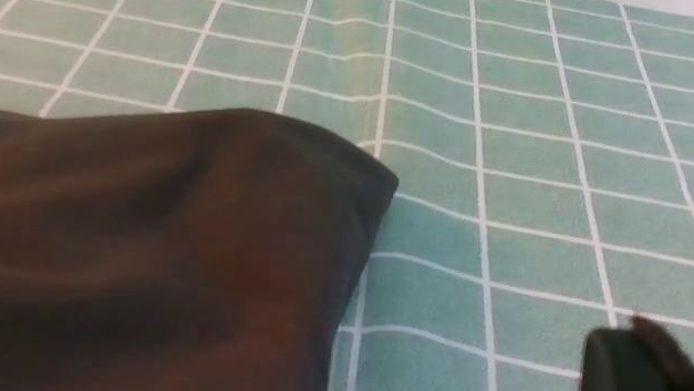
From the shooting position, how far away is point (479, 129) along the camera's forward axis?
0.48m

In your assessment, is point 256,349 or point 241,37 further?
point 241,37

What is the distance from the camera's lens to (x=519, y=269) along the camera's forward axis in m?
0.40

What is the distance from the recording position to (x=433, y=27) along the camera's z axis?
0.56 metres

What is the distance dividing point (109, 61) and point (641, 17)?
1.092ft

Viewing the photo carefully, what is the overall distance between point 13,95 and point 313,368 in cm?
21.1

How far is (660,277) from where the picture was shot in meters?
0.41

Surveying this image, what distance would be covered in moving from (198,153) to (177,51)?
0.461 feet

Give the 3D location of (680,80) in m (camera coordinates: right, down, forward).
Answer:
(0.185, -0.064, 0.553)

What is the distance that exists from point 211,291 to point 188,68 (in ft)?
0.61

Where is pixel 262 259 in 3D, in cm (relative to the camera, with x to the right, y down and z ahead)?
(-2.8, 2.1, 33.1)

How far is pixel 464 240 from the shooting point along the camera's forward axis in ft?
1.33

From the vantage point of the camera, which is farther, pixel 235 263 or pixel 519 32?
pixel 519 32

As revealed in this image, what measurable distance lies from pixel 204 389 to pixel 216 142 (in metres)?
0.11

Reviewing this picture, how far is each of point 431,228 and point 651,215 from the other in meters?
0.10

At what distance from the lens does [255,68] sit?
492 millimetres

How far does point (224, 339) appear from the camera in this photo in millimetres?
309

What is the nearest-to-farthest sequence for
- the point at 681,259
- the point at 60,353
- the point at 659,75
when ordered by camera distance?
the point at 60,353, the point at 681,259, the point at 659,75

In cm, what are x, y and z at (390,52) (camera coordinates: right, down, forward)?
(2.3, -7.5, 52.5)

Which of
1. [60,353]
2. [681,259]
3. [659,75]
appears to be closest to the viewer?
[60,353]

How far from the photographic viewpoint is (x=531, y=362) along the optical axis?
13.96 inches

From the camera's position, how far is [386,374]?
33.9cm
